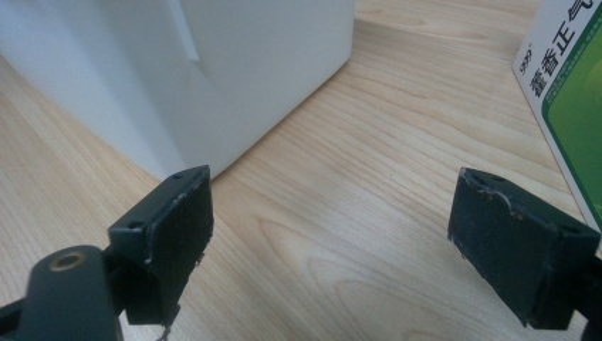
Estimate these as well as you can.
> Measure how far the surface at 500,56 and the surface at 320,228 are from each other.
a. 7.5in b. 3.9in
a. 7.5in
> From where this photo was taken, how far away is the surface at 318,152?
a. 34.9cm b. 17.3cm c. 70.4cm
b. 17.3cm
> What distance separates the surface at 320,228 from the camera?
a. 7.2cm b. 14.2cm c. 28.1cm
b. 14.2cm
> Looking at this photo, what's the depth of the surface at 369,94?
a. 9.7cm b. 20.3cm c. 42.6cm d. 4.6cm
b. 20.3cm
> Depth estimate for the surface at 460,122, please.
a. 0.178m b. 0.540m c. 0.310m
a. 0.178m
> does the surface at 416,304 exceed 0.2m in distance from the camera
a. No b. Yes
a. No
